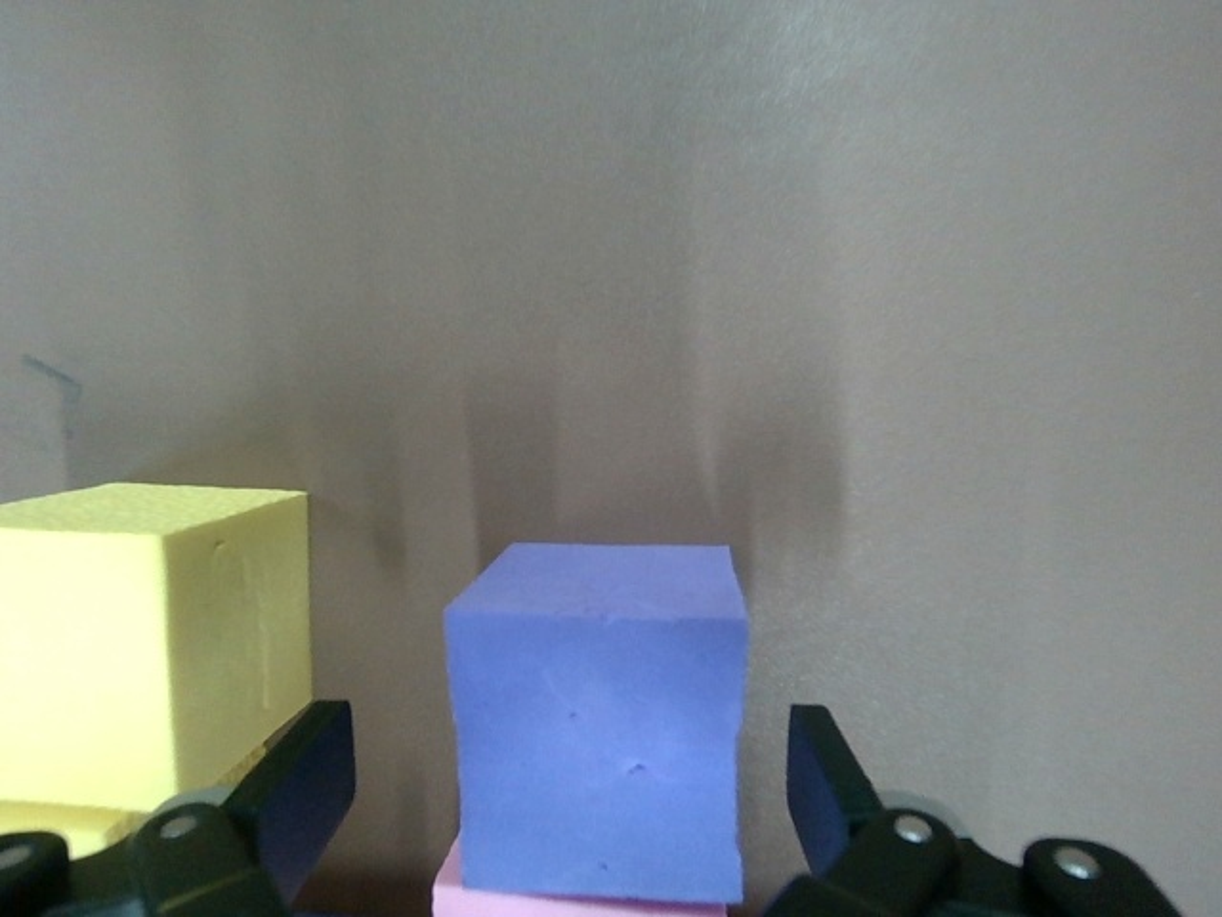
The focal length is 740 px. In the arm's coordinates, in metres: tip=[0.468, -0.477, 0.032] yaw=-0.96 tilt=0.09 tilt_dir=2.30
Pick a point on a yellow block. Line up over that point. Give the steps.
Yellow block: pixel (149, 640)
Where the gripper would land: (570, 746)
Offset right in the picture ≈ -0.086 m
Offset up in the picture ≈ 0.029 m
Picture right, in the arm's axes = (cos(yaw), sin(yaw)) = (cos(-0.96), sin(-0.96)) = (0.574, -0.819)
Picture up, in the arm's axes = (-sin(yaw), cos(yaw)) = (0.819, 0.574)
Move = offset right × picture right + offset up × picture up = -0.086 × (0.574, -0.819) + 0.029 × (0.819, 0.574) = (-0.026, 0.087) m
New position = tip + move = (0.468, -0.477) + (-0.026, 0.087) = (0.442, -0.390) m
Distance to move = √((-0.026)² + 0.087²) = 0.091 m
Lined up before the move (within 0.02 m)? 0.091 ≥ 0.02, so no
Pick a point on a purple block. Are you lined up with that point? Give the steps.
Purple block: pixel (596, 717)
Where the gripper would land: (570, 746)
Offset right in the picture ≈ 0.008 m
Offset up in the picture ≈ 0.017 m
Picture right, in the arm's axes = (cos(yaw), sin(yaw)) = (cos(-0.96), sin(-0.96)) = (0.574, -0.819)
Picture up, in the arm's axes = (-sin(yaw), cos(yaw)) = (0.819, 0.574)
Move = offset right × picture right + offset up × picture up = 0.008 × (0.574, -0.819) + 0.017 × (0.819, 0.574) = (0.019, 0.003) m
New position = tip + move = (0.468, -0.477) + (0.019, 0.003) = (0.487, -0.474) m
Distance to move = √(0.019² + 0.003²) = 0.019 m
Lined up (within 0.02 m)? 0.019 < 0.02, so yes
